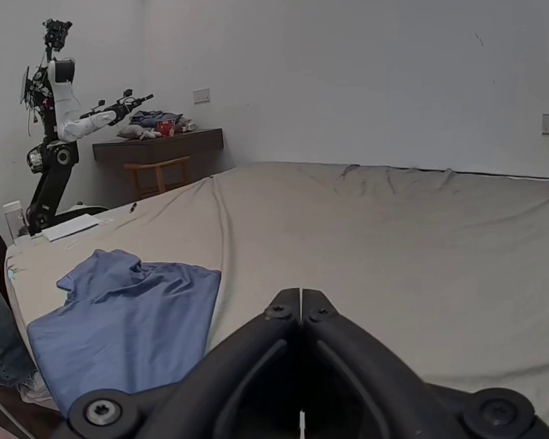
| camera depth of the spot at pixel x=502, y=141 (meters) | 1.010 |
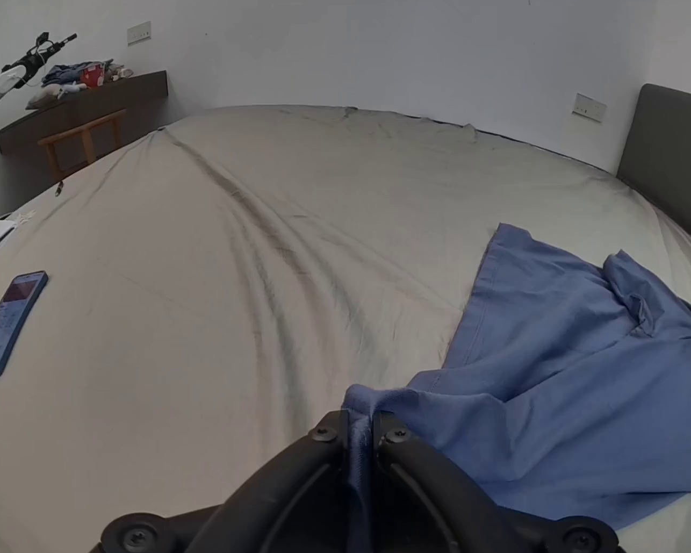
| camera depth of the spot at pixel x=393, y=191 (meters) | 0.501 |
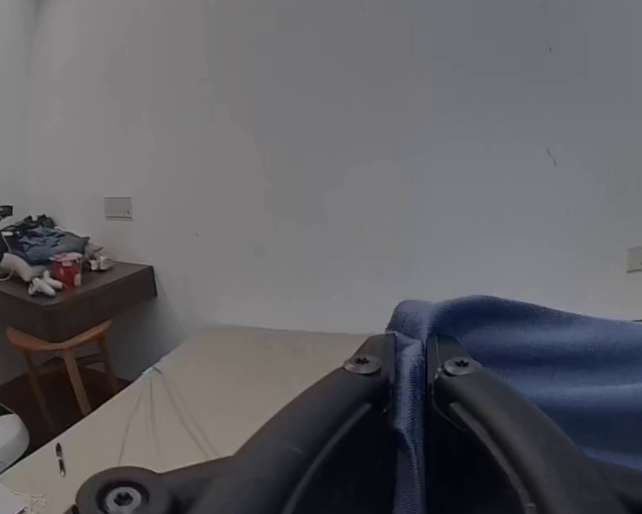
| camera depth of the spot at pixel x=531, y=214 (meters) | 1.231 |
